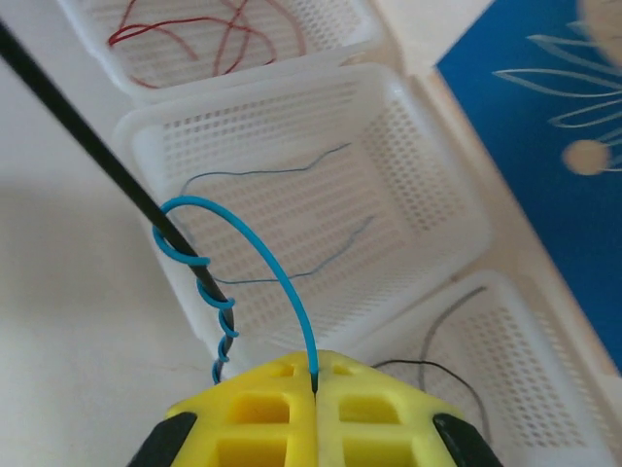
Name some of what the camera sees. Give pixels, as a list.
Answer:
- blue cable [283, 273]
- black cable [98, 146]

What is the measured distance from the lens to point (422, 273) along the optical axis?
0.40 m

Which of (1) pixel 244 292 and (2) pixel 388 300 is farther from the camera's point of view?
(1) pixel 244 292

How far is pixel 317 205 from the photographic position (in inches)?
19.06

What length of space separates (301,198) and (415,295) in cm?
18.6

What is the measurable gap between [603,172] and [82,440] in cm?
53.1

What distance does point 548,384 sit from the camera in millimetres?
414

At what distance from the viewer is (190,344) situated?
0.38 m

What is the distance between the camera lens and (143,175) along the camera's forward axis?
0.32 metres

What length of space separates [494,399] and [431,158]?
30.6 cm

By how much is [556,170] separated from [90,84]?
0.52m

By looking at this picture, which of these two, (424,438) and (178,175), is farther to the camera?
(178,175)

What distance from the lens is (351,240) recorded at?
0.48 meters

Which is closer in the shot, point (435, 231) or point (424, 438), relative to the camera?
point (424, 438)

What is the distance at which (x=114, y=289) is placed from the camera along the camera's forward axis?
36.9 centimetres

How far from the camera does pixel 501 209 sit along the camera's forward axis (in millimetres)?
462

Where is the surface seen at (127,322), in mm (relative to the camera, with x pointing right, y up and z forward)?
(-174, -85, 364)

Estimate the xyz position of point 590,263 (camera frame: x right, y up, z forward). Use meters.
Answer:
(0.296, -0.031, 0.397)
